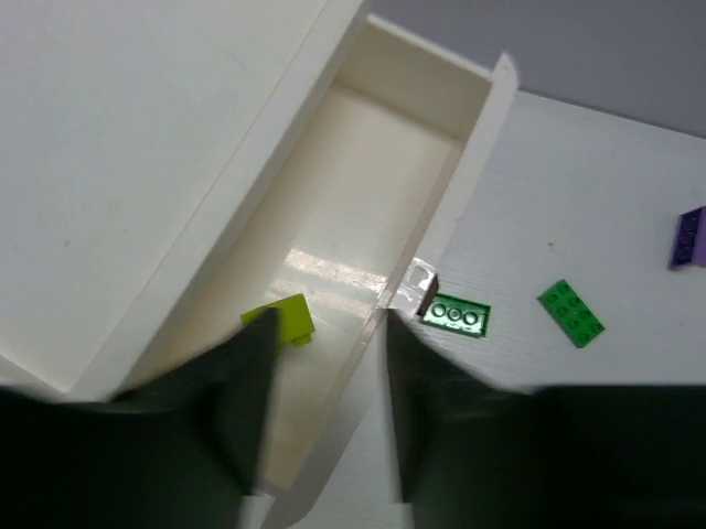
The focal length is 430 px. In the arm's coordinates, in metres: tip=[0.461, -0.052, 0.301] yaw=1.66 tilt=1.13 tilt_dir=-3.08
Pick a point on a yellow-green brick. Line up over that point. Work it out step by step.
Yellow-green brick: pixel (295, 319)
Going straight down, the gripper lands at: (325, 342)
Error right in the image ≈ -0.017 m
Error up in the image ≈ 0.011 m
Image right, in the arm's axes = (cos(yaw), sin(yaw)) = (cos(1.66), sin(1.66)) = (-0.089, 0.996)
Image up, in the arm's axes = (-sin(yaw), cos(yaw)) = (-0.996, -0.089)
Move = error right × image right + error up × image up = -0.017 × (-0.089, 0.996) + 0.011 × (-0.996, -0.089) = (-0.009, -0.018) m
New position = tip + move = (0.461, -0.052) + (-0.009, -0.018) = (0.452, -0.070) m
Distance to move = √((-0.009)² + (-0.018)²) = 0.02012 m
Lined up already (within 0.02 m)? 0.02012 ≥ 0.02, so no
